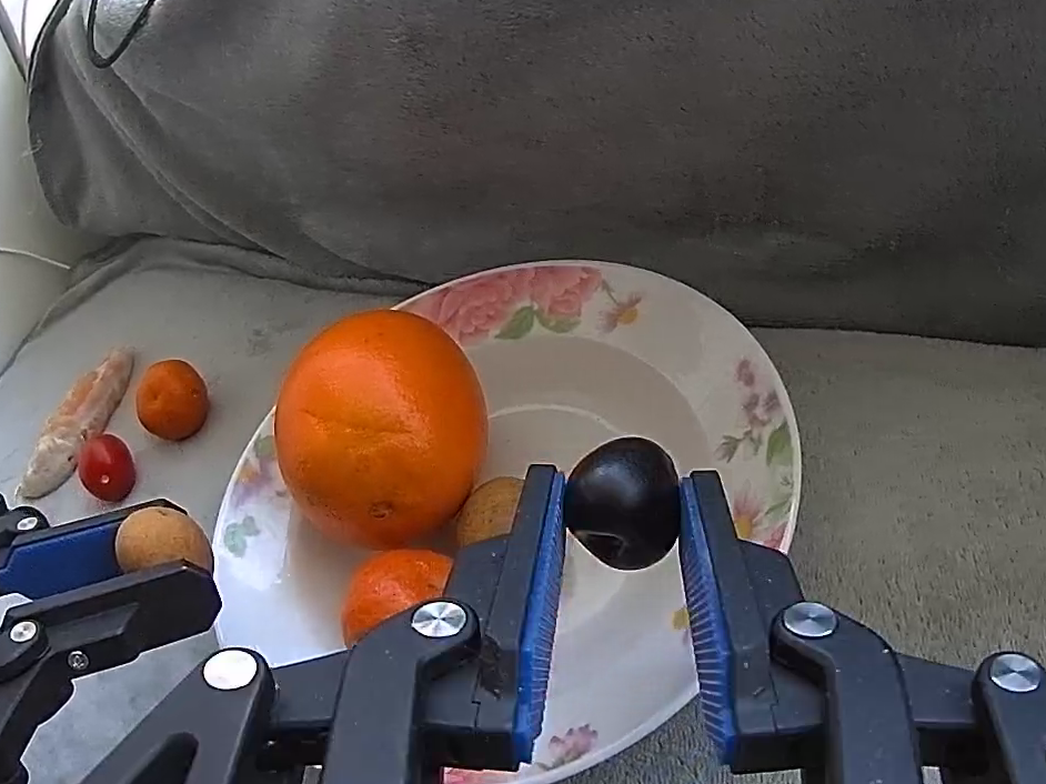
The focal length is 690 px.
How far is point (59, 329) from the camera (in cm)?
38.8
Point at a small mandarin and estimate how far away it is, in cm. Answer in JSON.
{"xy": [393, 591], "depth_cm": 15.0}
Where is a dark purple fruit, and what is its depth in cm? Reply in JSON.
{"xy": [624, 504], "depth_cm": 11.2}
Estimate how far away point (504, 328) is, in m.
0.24
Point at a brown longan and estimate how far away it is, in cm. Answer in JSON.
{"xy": [488, 511], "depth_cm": 17.3}
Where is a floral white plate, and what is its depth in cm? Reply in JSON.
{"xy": [644, 380], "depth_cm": 21.3}
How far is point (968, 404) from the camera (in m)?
0.19
